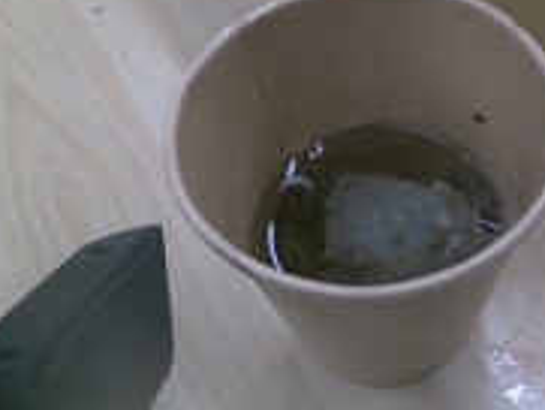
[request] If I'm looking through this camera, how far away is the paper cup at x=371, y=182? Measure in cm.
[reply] 15.8 centimetres
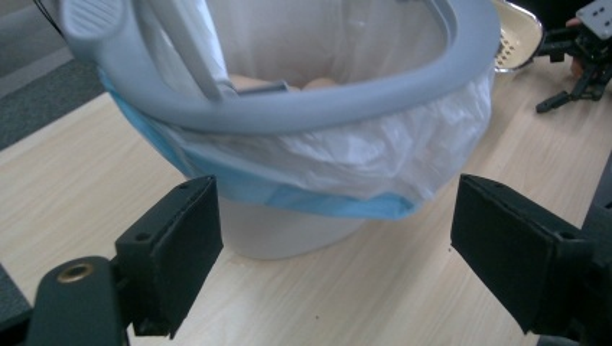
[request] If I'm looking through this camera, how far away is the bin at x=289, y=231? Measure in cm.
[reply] 30.0 centimetres
